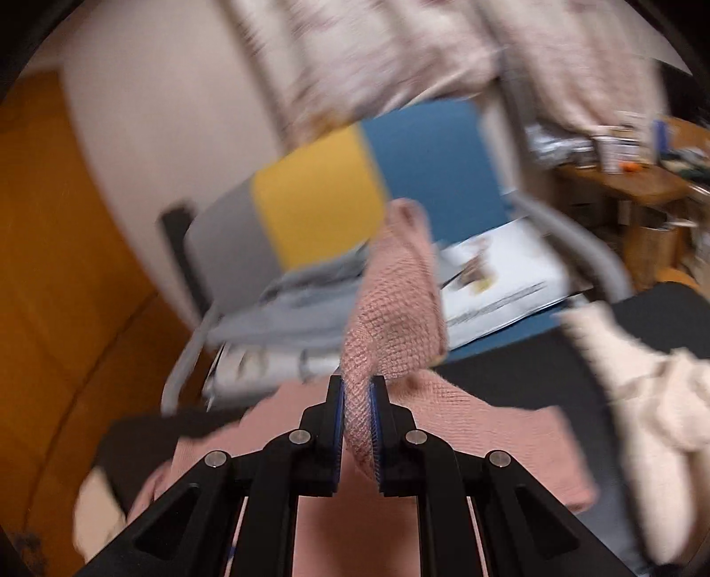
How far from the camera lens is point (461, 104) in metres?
0.62

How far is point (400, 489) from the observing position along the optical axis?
2.60 inches

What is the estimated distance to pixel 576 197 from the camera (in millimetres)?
806

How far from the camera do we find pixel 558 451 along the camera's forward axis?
0.674 feet

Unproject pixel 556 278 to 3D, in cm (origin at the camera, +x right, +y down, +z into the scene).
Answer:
(47.2, -7.7, 51.0)

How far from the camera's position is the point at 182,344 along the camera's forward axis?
1327 mm

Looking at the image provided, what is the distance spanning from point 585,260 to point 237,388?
36.45 inches

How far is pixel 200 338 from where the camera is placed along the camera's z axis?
871 millimetres

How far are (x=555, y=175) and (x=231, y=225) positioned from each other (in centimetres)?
126.8

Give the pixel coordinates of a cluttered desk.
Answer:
[621, 173]

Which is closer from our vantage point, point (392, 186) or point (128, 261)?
point (392, 186)

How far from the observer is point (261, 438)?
0.37 m

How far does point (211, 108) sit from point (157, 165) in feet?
1.21

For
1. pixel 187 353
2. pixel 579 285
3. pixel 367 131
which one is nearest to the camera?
pixel 579 285

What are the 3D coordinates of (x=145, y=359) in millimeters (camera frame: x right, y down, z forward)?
(-1034, 237, 1052)

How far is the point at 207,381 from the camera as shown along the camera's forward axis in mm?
759

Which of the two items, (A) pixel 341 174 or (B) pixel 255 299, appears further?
(B) pixel 255 299

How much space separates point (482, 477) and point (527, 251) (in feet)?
2.24
